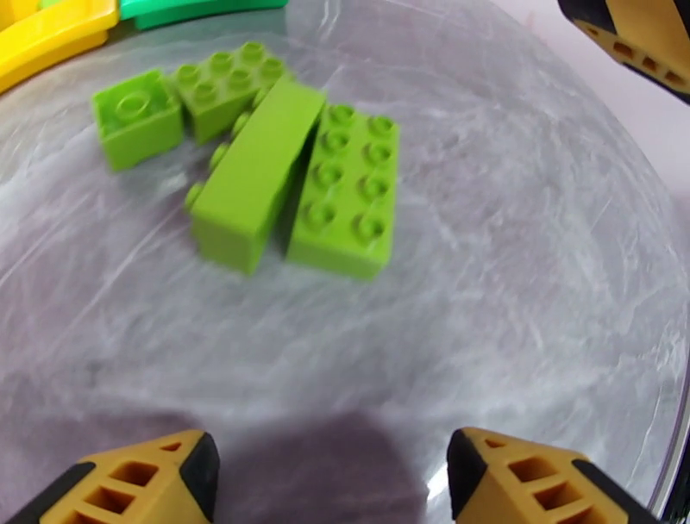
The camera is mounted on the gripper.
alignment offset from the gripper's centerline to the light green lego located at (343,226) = Right 0.1 centimeters / up 4.5 centimeters.
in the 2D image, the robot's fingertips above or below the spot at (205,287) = Below.
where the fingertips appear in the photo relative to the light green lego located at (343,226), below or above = Below.
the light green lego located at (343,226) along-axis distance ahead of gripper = 4.8 centimeters.
